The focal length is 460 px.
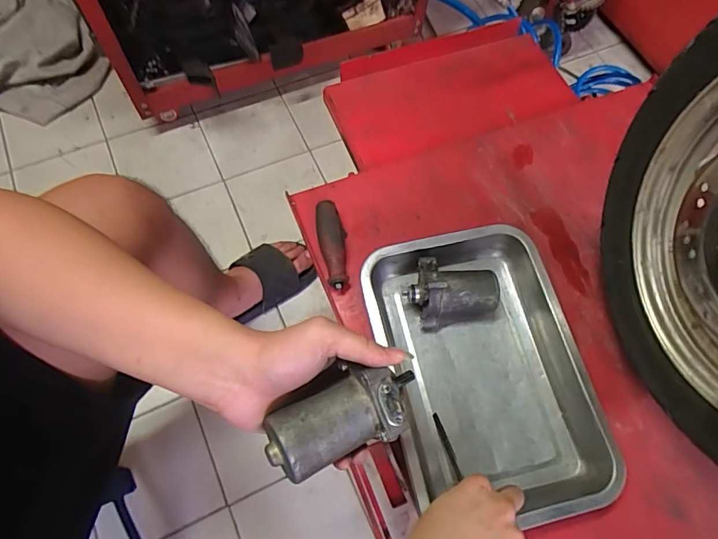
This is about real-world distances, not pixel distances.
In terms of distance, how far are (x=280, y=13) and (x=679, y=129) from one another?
904 mm

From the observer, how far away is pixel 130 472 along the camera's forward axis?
0.774m

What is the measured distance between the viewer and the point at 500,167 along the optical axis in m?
0.649

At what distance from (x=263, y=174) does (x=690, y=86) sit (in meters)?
0.784

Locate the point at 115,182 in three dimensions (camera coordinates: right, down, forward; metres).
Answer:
(-0.223, -0.080, 0.422)

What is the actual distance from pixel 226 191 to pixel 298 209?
46.1 cm

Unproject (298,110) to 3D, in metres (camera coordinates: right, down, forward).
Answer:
(-0.145, -0.380, 1.105)

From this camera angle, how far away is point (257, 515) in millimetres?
764

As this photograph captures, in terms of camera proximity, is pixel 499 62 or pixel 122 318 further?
pixel 499 62

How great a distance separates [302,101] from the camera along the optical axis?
111.4cm

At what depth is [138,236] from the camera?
407 mm

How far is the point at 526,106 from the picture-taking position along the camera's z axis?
27.31 inches

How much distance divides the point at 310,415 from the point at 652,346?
0.391 meters

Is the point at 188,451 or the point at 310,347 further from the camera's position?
the point at 188,451

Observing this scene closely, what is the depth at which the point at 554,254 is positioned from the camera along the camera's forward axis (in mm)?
597

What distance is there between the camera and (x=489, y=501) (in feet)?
1.284

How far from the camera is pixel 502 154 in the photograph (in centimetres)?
65.7

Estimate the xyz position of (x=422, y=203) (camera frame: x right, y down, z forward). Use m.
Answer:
(0.086, -0.089, 0.620)

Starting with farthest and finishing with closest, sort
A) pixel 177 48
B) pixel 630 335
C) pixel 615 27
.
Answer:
pixel 615 27 → pixel 177 48 → pixel 630 335

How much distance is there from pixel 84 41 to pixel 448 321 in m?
1.094

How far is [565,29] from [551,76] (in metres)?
0.609

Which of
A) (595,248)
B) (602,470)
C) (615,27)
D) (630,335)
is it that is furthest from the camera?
(615,27)

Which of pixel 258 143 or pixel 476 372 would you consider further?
pixel 258 143
